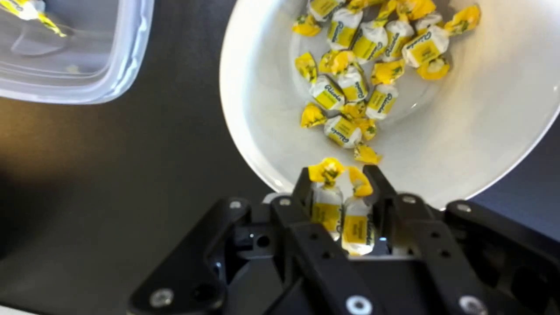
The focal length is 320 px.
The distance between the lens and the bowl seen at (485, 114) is 17.8 centimeters.
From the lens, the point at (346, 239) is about 14.1 centimeters away.
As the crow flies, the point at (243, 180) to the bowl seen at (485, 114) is 18.4 centimeters.
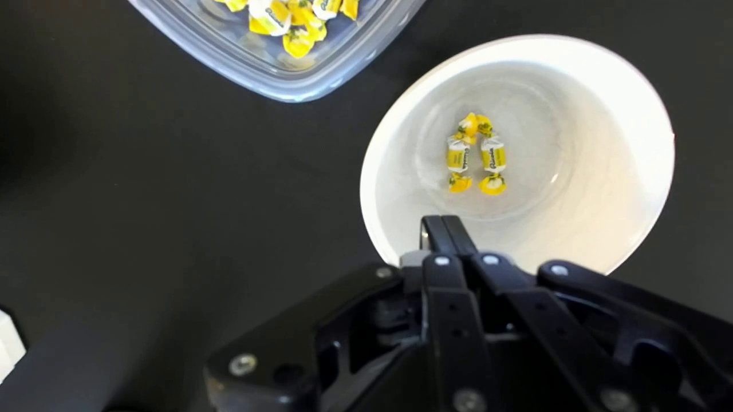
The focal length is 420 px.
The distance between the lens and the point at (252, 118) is 29.7 centimeters.
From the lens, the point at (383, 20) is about 21.3 centimeters away.
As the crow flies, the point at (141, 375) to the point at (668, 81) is 51.6 centimeters.
